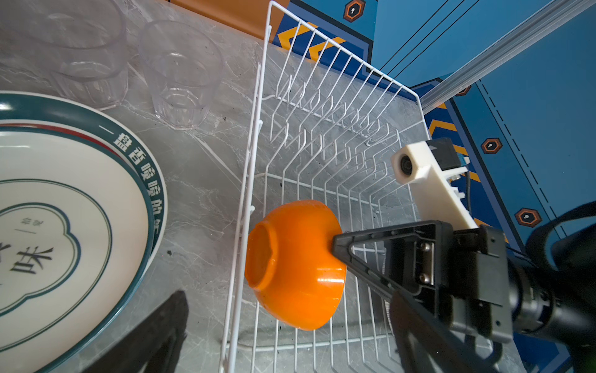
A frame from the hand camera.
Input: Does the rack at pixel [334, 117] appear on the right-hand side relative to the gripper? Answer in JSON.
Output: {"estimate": true}
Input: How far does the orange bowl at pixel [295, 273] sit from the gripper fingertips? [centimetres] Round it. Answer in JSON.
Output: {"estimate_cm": 8}
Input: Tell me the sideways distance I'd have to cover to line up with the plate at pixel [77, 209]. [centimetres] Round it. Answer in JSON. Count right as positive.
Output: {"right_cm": -19}
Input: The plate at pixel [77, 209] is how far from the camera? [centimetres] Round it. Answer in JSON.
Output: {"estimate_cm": 18}
